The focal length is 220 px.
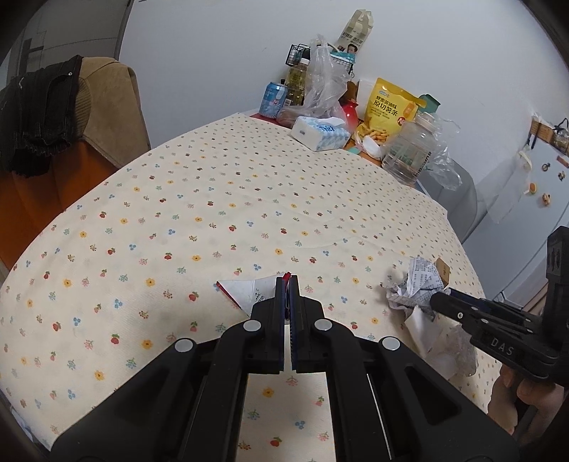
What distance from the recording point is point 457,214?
2.834 feet

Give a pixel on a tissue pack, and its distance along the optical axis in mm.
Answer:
(320, 133), 456 mm

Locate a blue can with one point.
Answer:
(273, 99)

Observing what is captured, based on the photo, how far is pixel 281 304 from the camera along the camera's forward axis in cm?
9.7

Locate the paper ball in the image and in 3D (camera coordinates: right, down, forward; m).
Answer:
(416, 284), at (0.133, 0.057, 0.185)

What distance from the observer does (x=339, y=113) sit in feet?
2.051

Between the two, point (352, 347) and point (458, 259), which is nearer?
point (352, 347)

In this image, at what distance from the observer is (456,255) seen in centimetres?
36.6

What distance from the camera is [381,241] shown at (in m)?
0.296

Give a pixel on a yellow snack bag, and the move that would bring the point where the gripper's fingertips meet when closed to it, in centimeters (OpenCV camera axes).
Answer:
(389, 110), offset (38.9, -46.6, 52.4)

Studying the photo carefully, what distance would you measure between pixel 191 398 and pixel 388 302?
0.720 feet

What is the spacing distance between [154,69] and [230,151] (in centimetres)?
118.5

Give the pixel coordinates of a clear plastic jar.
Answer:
[413, 149]

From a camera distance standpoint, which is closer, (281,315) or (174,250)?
(281,315)

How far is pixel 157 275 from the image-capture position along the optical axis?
0.154m

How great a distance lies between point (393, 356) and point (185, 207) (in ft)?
0.754

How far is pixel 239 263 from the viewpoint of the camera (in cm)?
19.3

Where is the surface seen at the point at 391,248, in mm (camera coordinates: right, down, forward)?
(155, 30, 291)

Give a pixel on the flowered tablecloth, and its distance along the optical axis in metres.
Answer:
[213,213], 0.229 metres

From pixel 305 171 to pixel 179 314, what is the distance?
1.038 ft

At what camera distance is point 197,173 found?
10.84 inches

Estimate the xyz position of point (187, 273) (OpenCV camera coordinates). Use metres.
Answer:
(-0.080, 0.038, 0.166)

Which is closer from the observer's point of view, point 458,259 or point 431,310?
point 431,310
